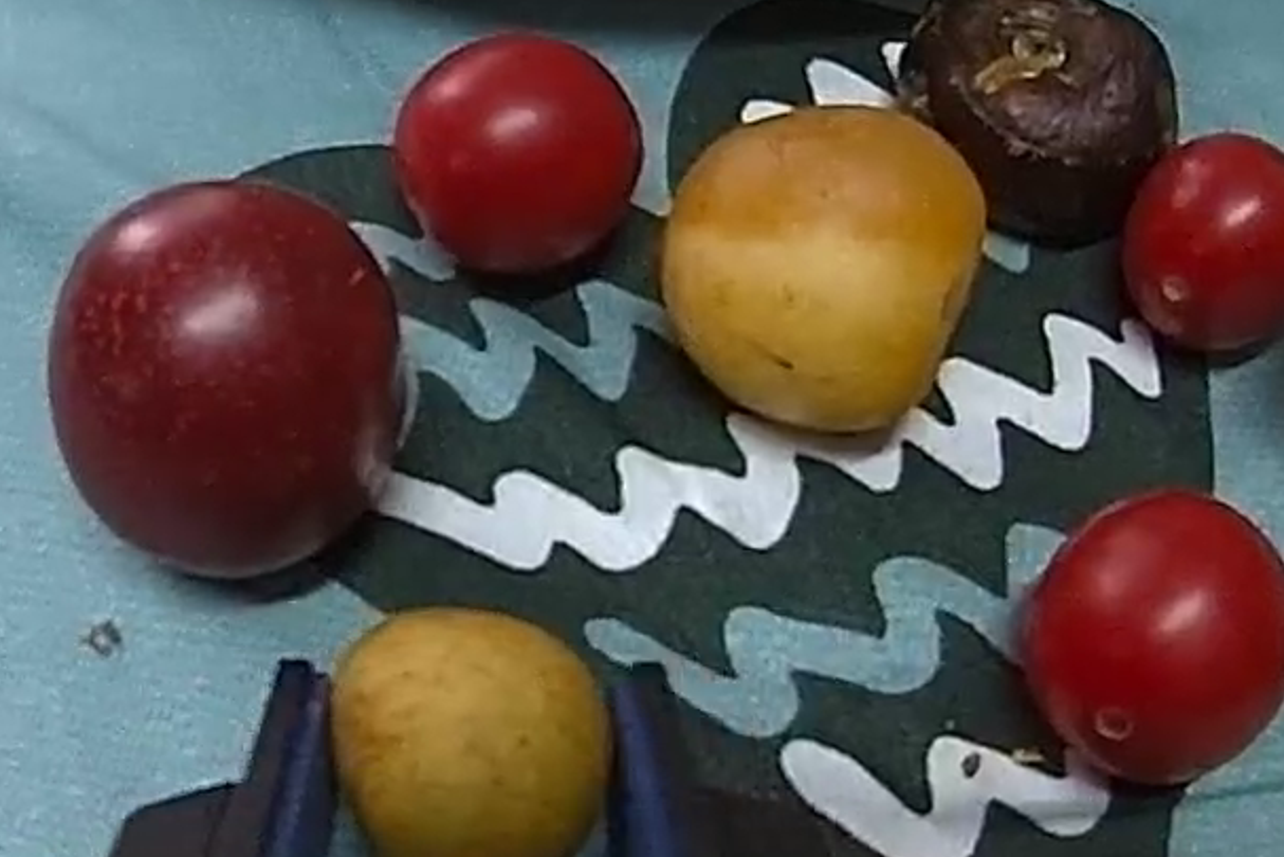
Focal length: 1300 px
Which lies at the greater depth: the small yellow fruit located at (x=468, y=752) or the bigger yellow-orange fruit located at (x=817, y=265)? bigger yellow-orange fruit
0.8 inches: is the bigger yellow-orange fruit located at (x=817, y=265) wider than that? yes
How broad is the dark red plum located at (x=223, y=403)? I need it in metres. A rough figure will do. 0.03
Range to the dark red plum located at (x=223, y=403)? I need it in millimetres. 118
